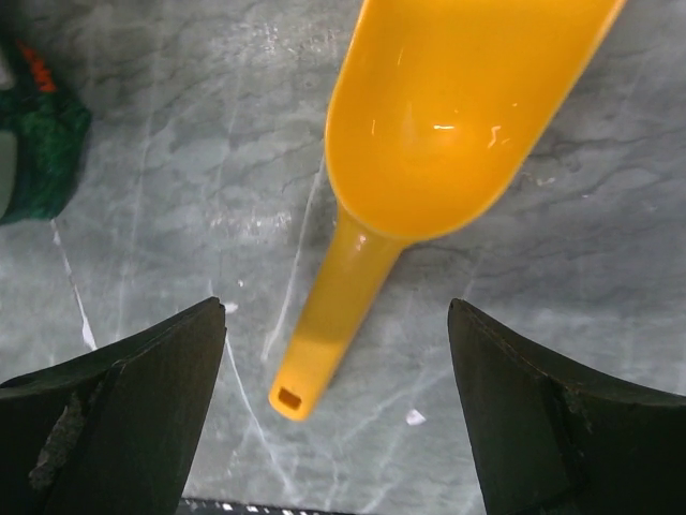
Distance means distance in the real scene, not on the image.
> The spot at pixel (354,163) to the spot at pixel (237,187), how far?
2.7 inches
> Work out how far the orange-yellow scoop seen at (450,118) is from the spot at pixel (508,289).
3.2 inches
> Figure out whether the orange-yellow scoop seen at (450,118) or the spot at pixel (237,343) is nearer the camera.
The orange-yellow scoop seen at (450,118)
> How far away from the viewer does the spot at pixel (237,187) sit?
7.1 inches
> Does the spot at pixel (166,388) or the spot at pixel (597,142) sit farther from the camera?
The spot at pixel (597,142)
